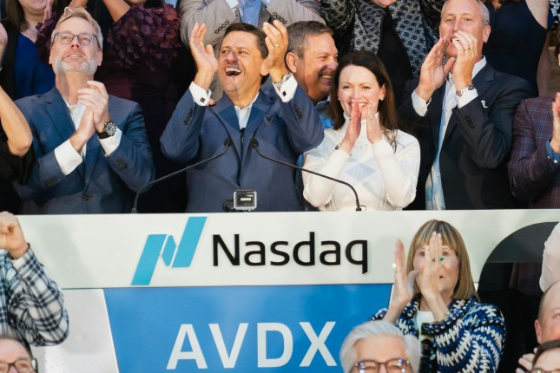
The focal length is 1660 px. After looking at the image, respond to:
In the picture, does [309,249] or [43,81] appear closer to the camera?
[309,249]

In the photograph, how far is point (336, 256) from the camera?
520 centimetres

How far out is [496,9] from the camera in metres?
6.95

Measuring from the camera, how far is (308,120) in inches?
235

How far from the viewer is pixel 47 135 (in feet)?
19.9

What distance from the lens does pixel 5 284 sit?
202 inches

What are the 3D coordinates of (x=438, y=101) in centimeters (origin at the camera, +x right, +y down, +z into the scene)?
(59, -31, 611)

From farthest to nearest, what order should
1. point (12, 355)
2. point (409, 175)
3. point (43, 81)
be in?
point (43, 81) → point (409, 175) → point (12, 355)

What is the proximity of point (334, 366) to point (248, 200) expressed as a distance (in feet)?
2.02

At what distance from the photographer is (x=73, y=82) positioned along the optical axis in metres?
6.15

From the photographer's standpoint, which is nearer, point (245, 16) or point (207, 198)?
point (207, 198)

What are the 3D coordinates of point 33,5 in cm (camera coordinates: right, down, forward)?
(-102, -75, 696)

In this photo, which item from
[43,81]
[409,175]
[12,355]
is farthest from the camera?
[43,81]

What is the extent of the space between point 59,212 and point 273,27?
3.52 feet

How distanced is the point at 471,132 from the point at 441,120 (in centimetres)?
19

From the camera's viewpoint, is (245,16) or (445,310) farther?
(245,16)

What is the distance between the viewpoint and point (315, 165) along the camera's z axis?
586 cm

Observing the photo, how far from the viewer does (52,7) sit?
6.99 metres

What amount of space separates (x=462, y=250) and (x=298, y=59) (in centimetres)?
157

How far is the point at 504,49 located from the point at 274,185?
1543 millimetres

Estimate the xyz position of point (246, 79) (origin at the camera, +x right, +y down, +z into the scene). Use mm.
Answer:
(-121, -385, 5982)

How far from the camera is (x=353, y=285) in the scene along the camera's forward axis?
520 cm

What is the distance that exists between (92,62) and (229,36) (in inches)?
21.0
